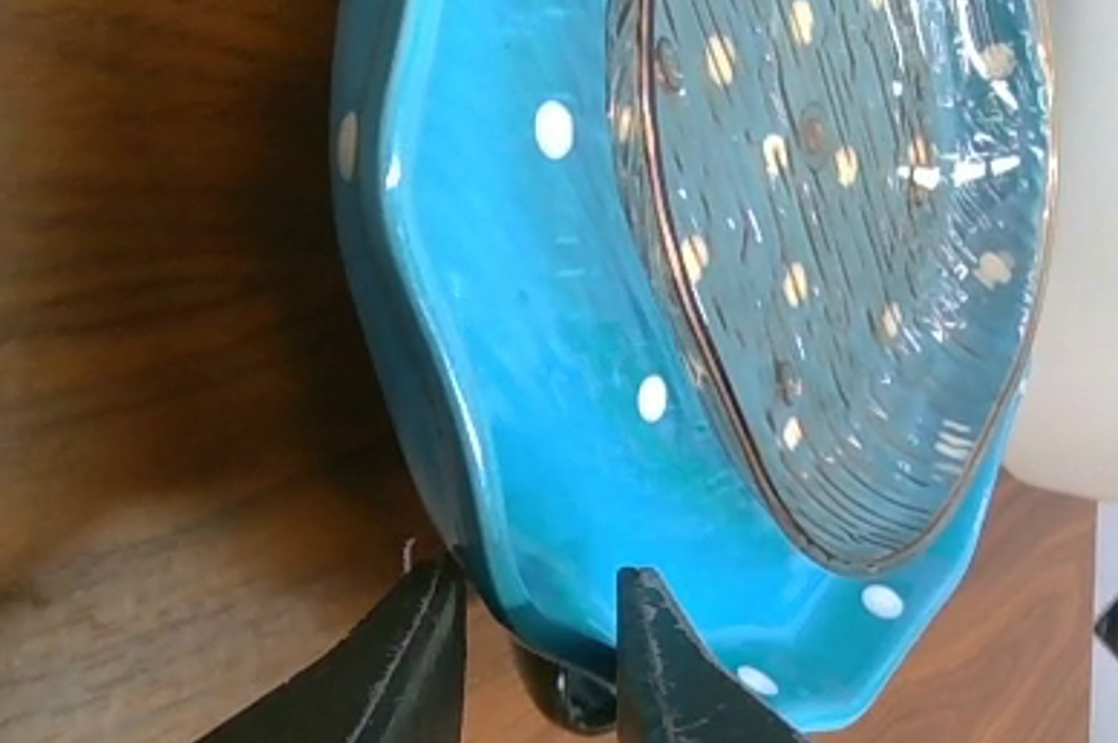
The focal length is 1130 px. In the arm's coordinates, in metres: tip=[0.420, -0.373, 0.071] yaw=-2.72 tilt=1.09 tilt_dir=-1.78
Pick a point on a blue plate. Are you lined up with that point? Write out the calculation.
Blue plate: at (566, 453)
Where the gripper would land, going straight down: (538, 589)
Error right in the image ~ 0.012 m
Error up in the image ~ 0.018 m
Image right, in the arm's axes = (cos(yaw), sin(yaw)) = (cos(-2.72), sin(-2.72)) = (-0.912, -0.409)
Image up, in the arm's axes = (-sin(yaw), cos(yaw)) = (0.409, -0.912)
Move = error right * image right + error up * image up = 0.012 * (-0.912, -0.409) + 0.018 * (0.409, -0.912) = (-0.004, -0.021) m
Target = tip + move = (0.420, -0.373) + (-0.004, -0.021) = (0.416, -0.394) m
Length of the move = sqrt((-0.004)**2 + (-0.021)**2) = 0.021 m
Lined up (within 0.02 m)? 0.021 >= 0.02, so no
